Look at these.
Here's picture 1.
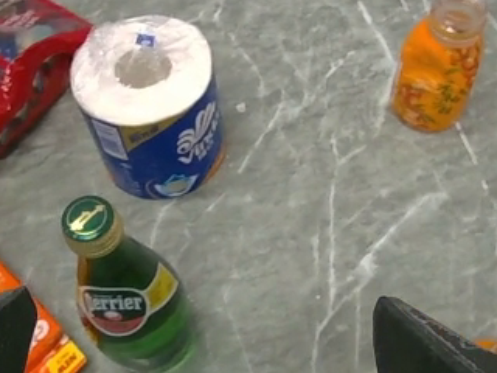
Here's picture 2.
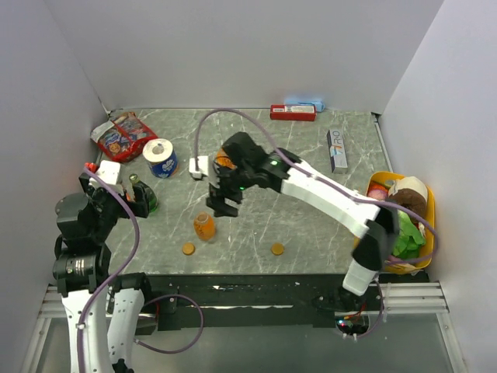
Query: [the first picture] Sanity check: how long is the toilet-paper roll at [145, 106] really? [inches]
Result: Approximately 5.6 inches
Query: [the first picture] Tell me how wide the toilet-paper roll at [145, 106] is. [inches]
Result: Approximately 3.8 inches
